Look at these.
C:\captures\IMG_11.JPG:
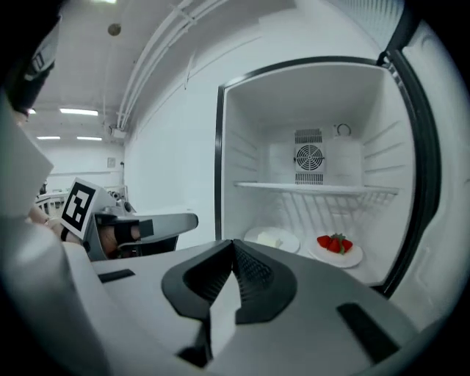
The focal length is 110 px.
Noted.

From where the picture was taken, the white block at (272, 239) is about 0.27 m away.
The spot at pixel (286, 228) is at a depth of 0.36 m.
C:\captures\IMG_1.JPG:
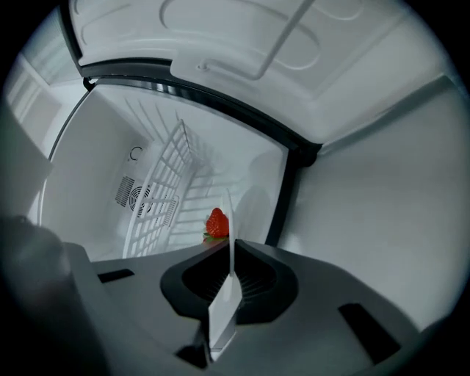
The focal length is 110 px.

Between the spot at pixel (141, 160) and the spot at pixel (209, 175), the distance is 0.23 m.
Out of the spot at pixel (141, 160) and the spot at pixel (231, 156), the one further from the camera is the spot at pixel (141, 160).
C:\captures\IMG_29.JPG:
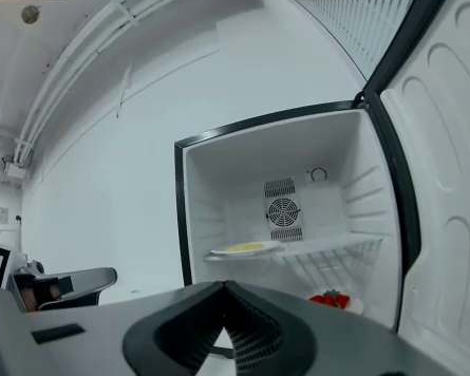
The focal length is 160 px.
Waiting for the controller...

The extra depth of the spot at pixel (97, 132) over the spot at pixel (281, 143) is 0.84 m.
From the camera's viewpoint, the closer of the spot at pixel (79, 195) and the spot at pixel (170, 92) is the spot at pixel (170, 92).
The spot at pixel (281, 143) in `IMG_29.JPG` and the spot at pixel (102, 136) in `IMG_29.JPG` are 1.53 m apart.
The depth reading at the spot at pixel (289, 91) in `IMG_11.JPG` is 0.20 m.
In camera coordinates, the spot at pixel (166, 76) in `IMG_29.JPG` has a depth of 1.00 m.
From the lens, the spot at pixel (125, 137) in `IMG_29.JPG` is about 0.98 m away.
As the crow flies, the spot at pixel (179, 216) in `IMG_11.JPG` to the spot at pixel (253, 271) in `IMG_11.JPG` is 0.11 m.
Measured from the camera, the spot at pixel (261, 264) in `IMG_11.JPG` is 0.07 m away.
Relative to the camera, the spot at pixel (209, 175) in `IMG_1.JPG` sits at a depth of 0.33 m.
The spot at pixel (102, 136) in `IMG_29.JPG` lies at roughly 1.13 m from the camera.
